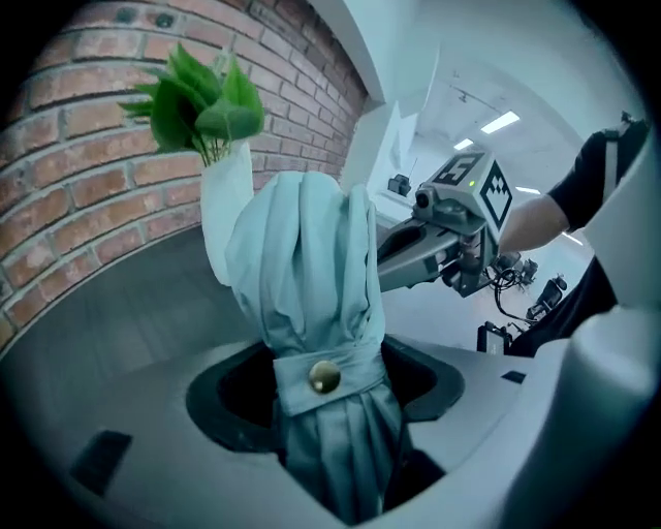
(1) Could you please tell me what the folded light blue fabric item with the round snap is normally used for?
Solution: Keeping off rain or sun
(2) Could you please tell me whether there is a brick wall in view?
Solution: Yes, there is a brick wall on the left side of the photo.
(3) What depth would a depth sensor at the camera report for the umbrella seen at (306, 263)? Give it in millimetres.
Solution: 73 mm
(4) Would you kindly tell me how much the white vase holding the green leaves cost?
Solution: I'm sorry, but I can't tell the vase's price from the photo.
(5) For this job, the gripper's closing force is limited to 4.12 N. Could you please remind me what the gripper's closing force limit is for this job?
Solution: The gripper's closing force limit is 4.12 N.
